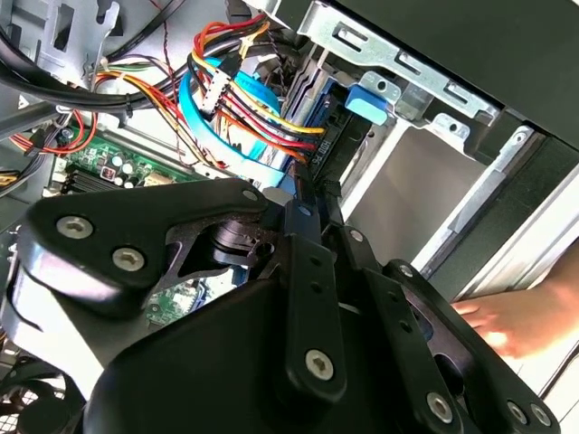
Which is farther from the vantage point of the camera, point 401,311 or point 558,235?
point 558,235

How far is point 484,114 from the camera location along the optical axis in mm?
144

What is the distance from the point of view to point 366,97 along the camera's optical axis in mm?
143

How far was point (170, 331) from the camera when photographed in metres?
0.07

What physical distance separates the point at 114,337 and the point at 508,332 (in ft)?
1.37

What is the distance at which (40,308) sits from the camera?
2.60 inches

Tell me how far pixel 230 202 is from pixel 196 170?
0.751 ft

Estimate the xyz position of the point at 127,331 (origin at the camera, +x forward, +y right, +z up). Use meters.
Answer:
(0.068, -0.031, -0.022)

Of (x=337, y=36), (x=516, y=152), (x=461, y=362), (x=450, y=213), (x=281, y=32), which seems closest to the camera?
(x=461, y=362)

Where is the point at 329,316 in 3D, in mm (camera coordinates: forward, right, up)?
(76, 9, -22)

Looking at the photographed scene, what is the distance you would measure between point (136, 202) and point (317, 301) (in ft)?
0.16

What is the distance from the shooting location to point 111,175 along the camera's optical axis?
0.30 metres

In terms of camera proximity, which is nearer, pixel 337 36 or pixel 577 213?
pixel 337 36

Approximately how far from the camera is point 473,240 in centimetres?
16.0

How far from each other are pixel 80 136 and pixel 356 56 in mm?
240

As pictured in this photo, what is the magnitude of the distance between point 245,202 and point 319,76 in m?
0.09

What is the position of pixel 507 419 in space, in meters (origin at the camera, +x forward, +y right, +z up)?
(0.077, 0.048, -0.045)

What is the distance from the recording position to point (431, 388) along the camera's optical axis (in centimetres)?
7.1

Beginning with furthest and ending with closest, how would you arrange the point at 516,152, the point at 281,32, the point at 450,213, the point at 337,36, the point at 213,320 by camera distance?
the point at 281,32, the point at 450,213, the point at 516,152, the point at 337,36, the point at 213,320

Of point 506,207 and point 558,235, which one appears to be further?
point 558,235

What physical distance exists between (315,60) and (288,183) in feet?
0.30

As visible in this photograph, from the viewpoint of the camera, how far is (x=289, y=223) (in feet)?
0.36

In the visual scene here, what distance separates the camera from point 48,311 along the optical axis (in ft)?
0.21
